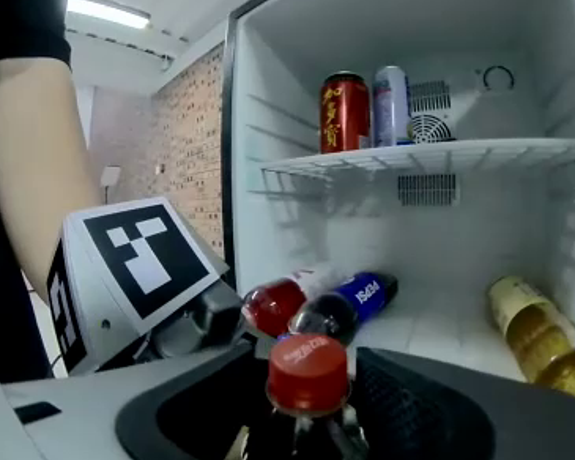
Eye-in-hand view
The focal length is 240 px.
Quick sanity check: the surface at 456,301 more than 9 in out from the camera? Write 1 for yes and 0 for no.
1
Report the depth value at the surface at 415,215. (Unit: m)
0.341 m, roughly.
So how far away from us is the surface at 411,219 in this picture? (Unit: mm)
Depth: 346 mm.
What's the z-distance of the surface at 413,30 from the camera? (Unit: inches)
I'd say 9.7 in.
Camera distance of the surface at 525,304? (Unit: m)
Depth: 0.189 m.
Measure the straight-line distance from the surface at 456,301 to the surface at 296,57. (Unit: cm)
Approximately 46.8 cm.
